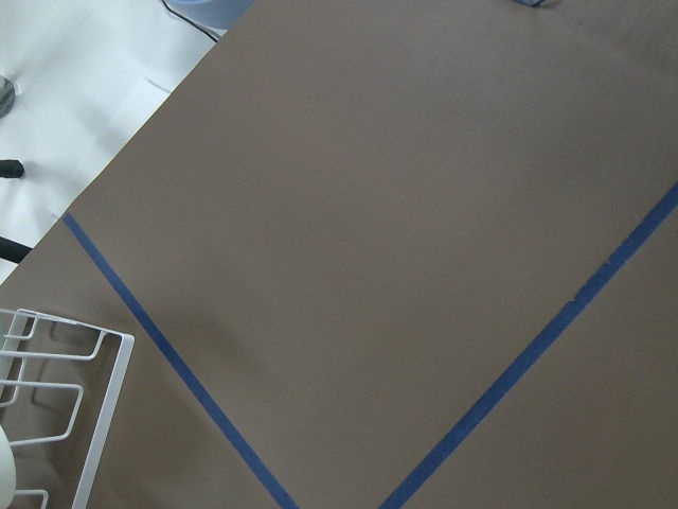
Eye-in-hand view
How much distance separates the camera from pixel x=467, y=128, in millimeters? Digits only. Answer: 371
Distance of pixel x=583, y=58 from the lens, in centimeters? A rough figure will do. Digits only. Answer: 36
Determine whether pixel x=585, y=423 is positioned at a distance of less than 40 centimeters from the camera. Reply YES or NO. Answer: YES
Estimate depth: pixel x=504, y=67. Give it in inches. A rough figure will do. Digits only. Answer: 15
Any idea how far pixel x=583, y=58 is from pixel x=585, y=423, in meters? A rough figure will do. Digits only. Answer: 0.25
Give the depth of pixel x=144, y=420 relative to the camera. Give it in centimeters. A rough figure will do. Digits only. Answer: 39
